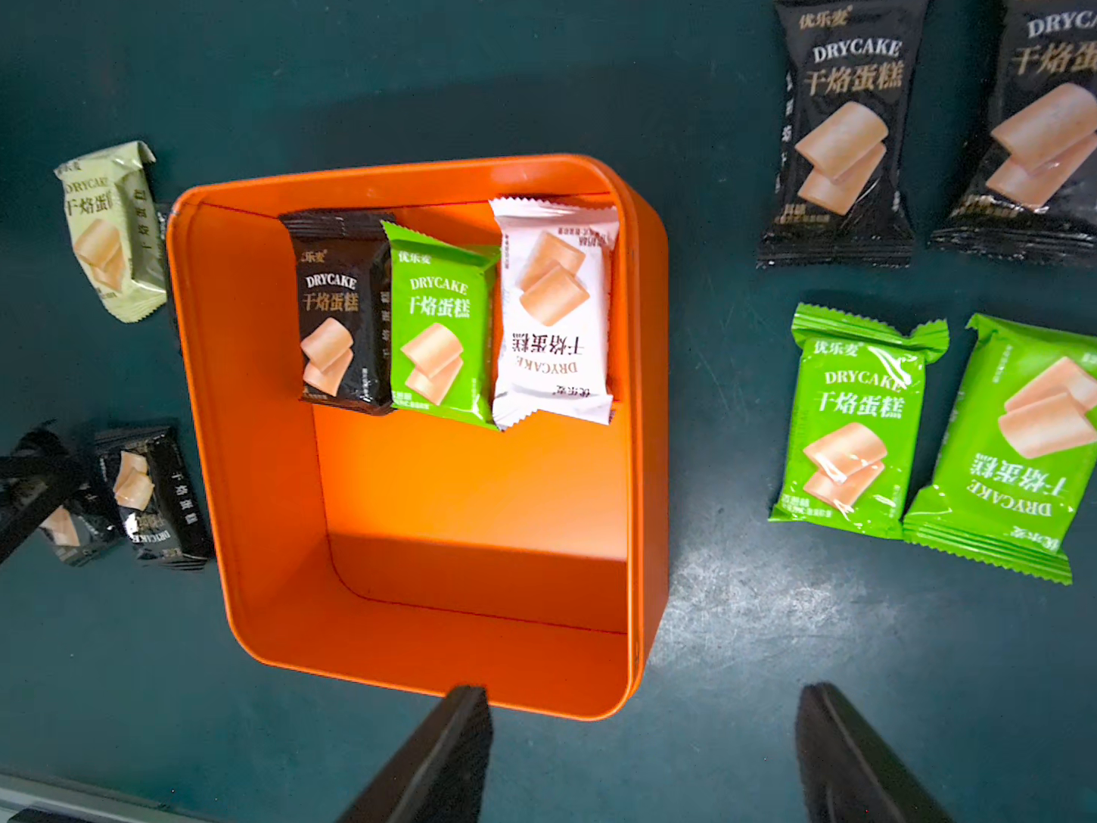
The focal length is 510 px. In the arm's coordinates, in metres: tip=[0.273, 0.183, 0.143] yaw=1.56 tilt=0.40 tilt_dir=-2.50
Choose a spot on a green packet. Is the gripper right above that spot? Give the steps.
Green packet: at (1046, 382)
Spot straight below the gripper: (712, 511)
Offset right in the image ≈ 0.111 m
Offset up in the image ≈ 0.056 m
Image right, in the arm's axes = (cos(yaw), sin(yaw)) = (cos(1.56), sin(1.56)) = (0.011, 1.000)
Image up, in the arm's axes = (-sin(yaw), cos(yaw)) = (-1.000, 0.011)
Move = offset right × image right + offset up × image up = 0.111 × (0.011, 1.000) + 0.056 × (-1.000, 0.011) = (-0.055, 0.112) m
New position = tip + move = (0.273, 0.183) + (-0.055, 0.112) = (0.218, 0.295) m
Distance to move = √((-0.055)² + 0.112²) = 0.125 m
Lined up (within 0.02 m)? 0.125 ≥ 0.02, so no
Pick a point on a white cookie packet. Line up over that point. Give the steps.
White cookie packet: at (557, 238)
Spot straight below the gripper: (712, 511)
Offset right in the image ≈ -0.062 m
Offset up in the image ≈ 0.106 m
Image right, in the arm's axes = (cos(yaw), sin(yaw)) = (cos(1.56), sin(1.56)) = (0.011, 1.000)
Image up, in the arm's axes = (-sin(yaw), cos(yaw)) = (-1.000, 0.011)
Move = offset right × image right + offset up × image up = -0.062 × (0.011, 1.000) + 0.106 × (-1.000, 0.011) = (-0.107, -0.061) m
New position = tip + move = (0.273, 0.183) + (-0.107, -0.061) = (0.166, 0.122) m
Distance to move = √((-0.107)² + (-0.061)²) = 0.123 m
Already lined up (within 0.02 m)? 0.123 ≥ 0.02, so no
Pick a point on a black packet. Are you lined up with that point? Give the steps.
Black packet: at (854, 32)
Spot straight below the gripper: (712, 511)
Offset right in the image ≈ 0.042 m
Offset up in the image ≈ 0.162 m
Image right, in the arm's axes = (cos(yaw), sin(yaw)) = (cos(1.56), sin(1.56)) = (0.011, 1.000)
Image up, in the arm's axes = (-sin(yaw), cos(yaw)) = (-1.000, 0.011)
Move = offset right × image right + offset up × image up = 0.042 × (0.011, 1.000) + 0.162 × (-1.000, 0.011) = (-0.162, 0.044) m
New position = tip + move = (0.273, 0.183) + (-0.162, 0.044) = (0.111, 0.227) m
Distance to move = √((-0.162)² + 0.044²) = 0.168 m
Lined up (within 0.02 m)? 0.168 ≥ 0.02, so no
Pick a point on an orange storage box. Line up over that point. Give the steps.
Orange storage box: at (436, 553)
Spot straight below the gripper: (712, 511)
Offset right in the image ≈ -0.139 m
Offset up in the image ≈ -0.031 m
Image right, in the arm's axes = (cos(yaw), sin(yaw)) = (cos(1.56), sin(1.56)) = (0.011, 1.000)
Image up, in the arm's axes = (-sin(yaw), cos(yaw)) = (-1.000, 0.011)
Move = offset right × image right + offset up × image up = -0.139 × (0.011, 1.000) + (-0.031) × (-1.000, 0.011) = (0.029, -0.139) m
New position = tip + move = (0.273, 0.183) + (0.029, -0.139) = (0.302, 0.044) m
Distance to move = √(0.029² + (-0.139)²) = 0.142 m
Already lined up (within 0.02 m)? 0.142 ≥ 0.02, so no
